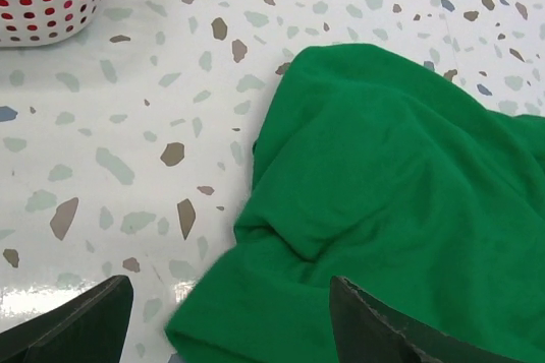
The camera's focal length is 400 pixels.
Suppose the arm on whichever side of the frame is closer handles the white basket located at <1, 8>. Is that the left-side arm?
Yes.

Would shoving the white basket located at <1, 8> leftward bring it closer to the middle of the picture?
No.

